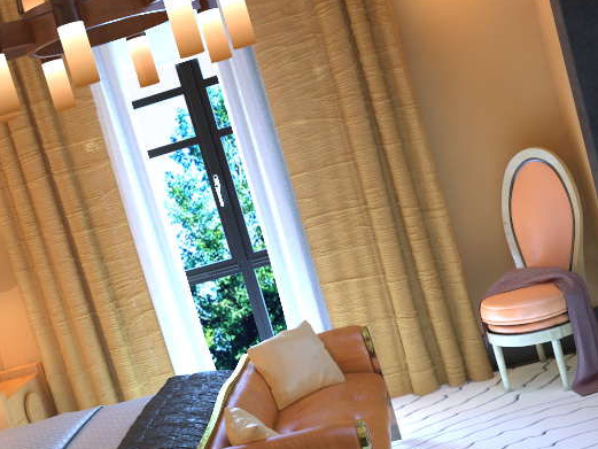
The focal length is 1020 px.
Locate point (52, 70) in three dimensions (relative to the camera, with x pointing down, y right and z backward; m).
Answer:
(-0.63, -1.00, -4.10)

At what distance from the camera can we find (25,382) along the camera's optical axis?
18.5 feet

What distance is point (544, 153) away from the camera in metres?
5.36

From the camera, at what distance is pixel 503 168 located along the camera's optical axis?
561 centimetres

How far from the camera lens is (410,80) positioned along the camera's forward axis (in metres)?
5.40

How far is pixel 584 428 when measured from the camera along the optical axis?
449cm

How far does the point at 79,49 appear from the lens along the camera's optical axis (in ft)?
10.7

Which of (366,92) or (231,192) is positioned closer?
(366,92)

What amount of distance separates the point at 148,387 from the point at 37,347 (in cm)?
68

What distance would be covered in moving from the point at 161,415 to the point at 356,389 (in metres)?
0.92

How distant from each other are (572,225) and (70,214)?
2.67 metres

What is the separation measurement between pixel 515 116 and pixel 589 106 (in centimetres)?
84

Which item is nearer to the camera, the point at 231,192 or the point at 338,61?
the point at 338,61

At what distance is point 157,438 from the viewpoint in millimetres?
3936

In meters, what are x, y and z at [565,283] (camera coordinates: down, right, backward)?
(0.29, 1.29, -5.07)

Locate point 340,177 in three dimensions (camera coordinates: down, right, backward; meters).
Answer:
(-0.25, 0.22, -5.54)

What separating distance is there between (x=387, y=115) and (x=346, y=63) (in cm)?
34

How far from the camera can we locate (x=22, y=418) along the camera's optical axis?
5455 millimetres

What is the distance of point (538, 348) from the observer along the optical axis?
5550 millimetres

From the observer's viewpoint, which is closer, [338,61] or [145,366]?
[338,61]

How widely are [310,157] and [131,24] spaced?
5.63ft
